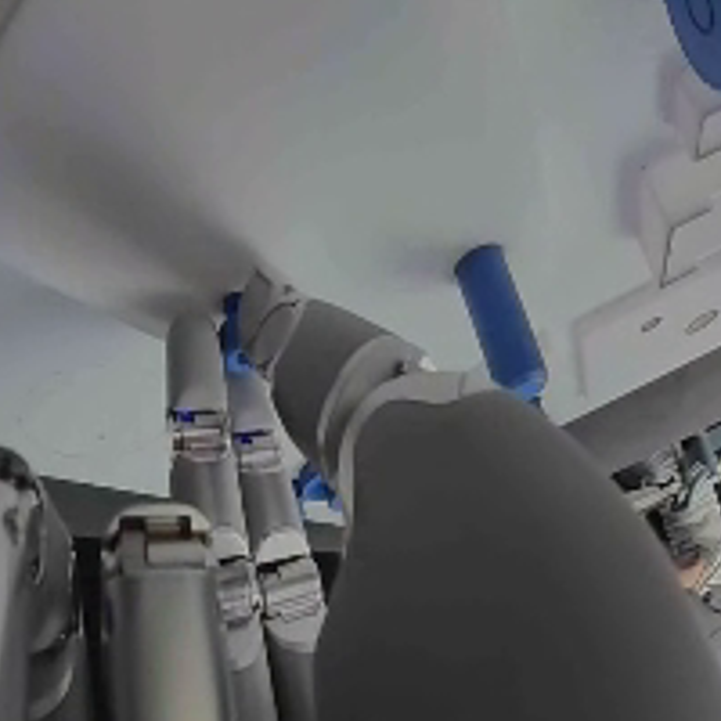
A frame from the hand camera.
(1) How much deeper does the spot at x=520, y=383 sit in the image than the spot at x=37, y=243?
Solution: 2.9 cm.
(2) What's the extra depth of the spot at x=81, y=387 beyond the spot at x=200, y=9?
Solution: 8.0 cm.
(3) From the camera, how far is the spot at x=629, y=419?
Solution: 43.9 cm.
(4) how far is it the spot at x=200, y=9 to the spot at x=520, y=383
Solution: 10.5 cm.
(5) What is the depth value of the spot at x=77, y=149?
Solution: 9.0 cm.
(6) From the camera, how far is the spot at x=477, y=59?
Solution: 10.5 cm.
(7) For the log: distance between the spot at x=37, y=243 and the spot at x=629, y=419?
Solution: 48.4 cm.
